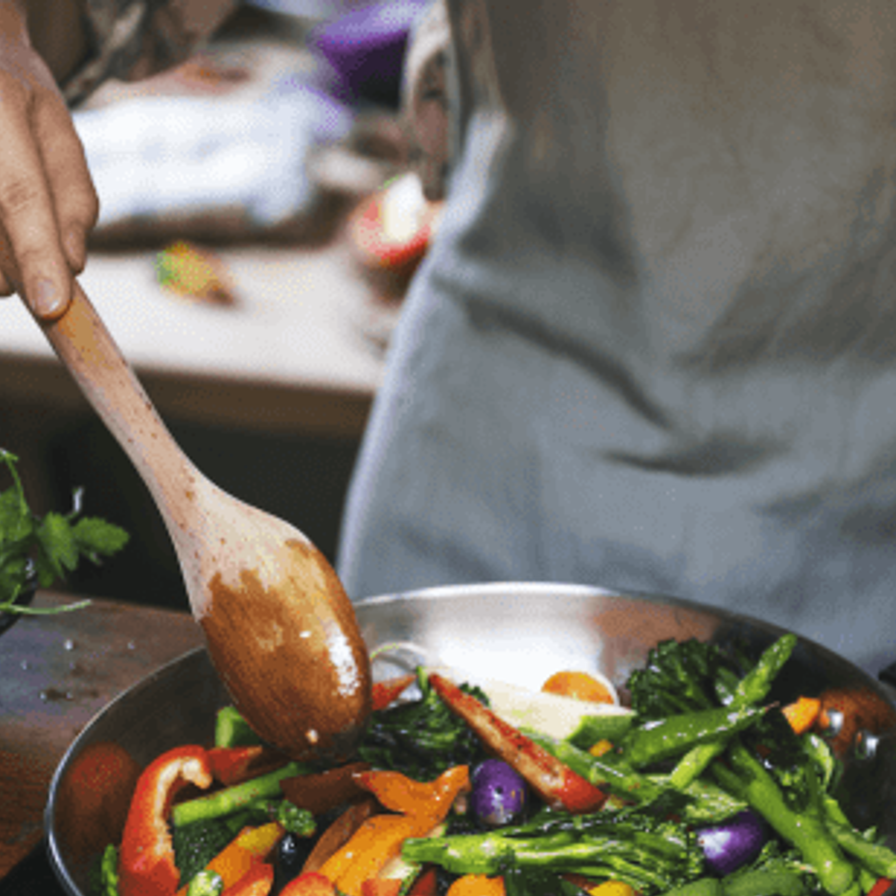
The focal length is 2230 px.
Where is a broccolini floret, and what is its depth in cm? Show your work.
Location: (577, 848)
Opposite edges: (405, 848), (702, 853)
Apparent size = sqrt((702 - 405)^2 + (853 - 848)^2) = 297 px
Actual size: about 9.6 cm
Depth = focal length * actual size / apparent size = 2230 * 9.6 / 297 = 72.1 cm
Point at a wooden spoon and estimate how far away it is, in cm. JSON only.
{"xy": [231, 565], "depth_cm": 76.7}
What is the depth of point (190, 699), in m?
0.803
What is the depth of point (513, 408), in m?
1.061
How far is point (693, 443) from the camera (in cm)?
101.4
